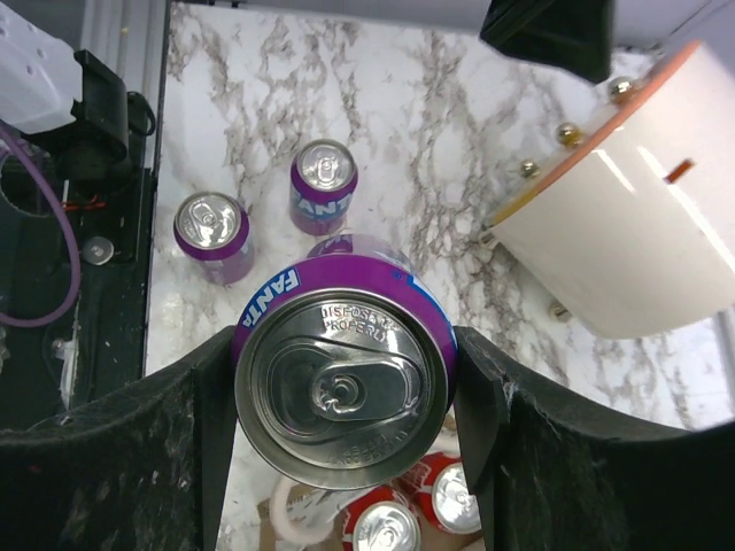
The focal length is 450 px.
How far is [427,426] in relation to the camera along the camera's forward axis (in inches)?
4.67

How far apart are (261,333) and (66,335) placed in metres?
0.43

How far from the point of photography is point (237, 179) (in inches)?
20.54

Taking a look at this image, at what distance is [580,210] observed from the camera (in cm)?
37.0

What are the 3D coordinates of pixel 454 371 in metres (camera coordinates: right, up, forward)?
(0.023, -0.025, 0.122)

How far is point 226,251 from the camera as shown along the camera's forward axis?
0.39 metres

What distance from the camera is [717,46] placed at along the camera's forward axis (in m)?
0.65

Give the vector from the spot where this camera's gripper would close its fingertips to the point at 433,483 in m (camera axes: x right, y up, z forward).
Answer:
(0.059, -0.151, 0.220)

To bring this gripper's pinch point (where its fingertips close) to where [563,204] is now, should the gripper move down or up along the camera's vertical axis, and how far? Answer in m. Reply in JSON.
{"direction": "up", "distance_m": 0.079}

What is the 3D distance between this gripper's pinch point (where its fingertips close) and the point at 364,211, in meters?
0.40

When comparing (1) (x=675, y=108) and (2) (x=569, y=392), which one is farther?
(1) (x=675, y=108)

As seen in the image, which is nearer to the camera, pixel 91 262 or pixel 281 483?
pixel 281 483

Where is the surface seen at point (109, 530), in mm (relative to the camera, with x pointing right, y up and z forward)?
(-39, -38, 67)

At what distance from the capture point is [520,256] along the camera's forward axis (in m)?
0.47

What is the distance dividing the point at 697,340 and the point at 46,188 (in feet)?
2.46

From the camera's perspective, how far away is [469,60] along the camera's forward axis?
0.63 meters

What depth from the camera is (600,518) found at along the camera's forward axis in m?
0.06

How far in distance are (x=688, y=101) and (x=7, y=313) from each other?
630 millimetres

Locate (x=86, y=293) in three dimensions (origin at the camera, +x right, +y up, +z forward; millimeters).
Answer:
(-290, -16, 460)

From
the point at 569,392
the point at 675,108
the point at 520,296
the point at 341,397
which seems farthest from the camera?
the point at 520,296

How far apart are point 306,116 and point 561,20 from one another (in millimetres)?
377

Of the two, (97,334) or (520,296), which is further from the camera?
(520,296)

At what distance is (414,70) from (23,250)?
1.662ft

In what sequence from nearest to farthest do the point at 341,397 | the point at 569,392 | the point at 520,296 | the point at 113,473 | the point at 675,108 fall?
the point at 113,473 < the point at 569,392 < the point at 341,397 < the point at 675,108 < the point at 520,296

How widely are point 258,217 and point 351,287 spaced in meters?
0.43

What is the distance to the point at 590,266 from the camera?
39.8cm

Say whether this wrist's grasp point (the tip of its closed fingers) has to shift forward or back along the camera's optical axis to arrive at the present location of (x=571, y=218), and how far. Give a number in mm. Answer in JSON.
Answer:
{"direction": "forward", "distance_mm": 230}
